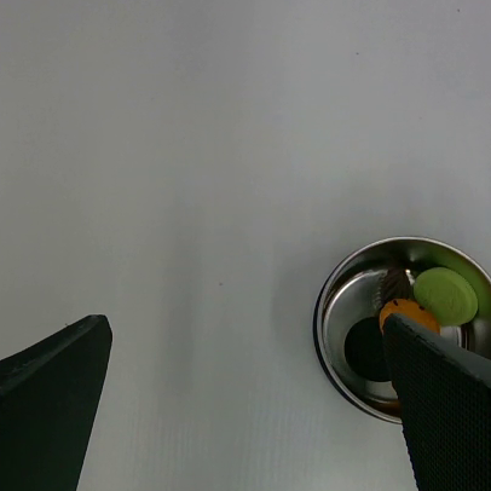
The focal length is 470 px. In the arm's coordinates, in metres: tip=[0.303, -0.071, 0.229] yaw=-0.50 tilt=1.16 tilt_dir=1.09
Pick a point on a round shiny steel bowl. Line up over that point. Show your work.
Round shiny steel bowl: pixel (347, 300)
Where the gripper would land: (262, 371)
Gap right in the picture ≈ 0.065 m
Gap up in the picture ≈ 0.050 m
Picture right, in the arm's axes = (cos(yaw), sin(yaw)) = (cos(-0.50), sin(-0.50)) = (0.878, -0.479)
Picture up, in the arm's axes = (-sin(yaw), cos(yaw)) = (0.479, 0.878)
Move = gap right × picture right + gap up × picture up = 0.065 × (0.878, -0.479) + 0.050 × (0.479, 0.878) = (0.081, 0.013) m
Goal = tip + move = (0.303, -0.071) + (0.081, 0.013) = (0.384, -0.058) m
Distance to move = √(0.081² + 0.013²) = 0.082 m
Lined up before moving (within 0.02 m)? 0.082 ≥ 0.02, so no
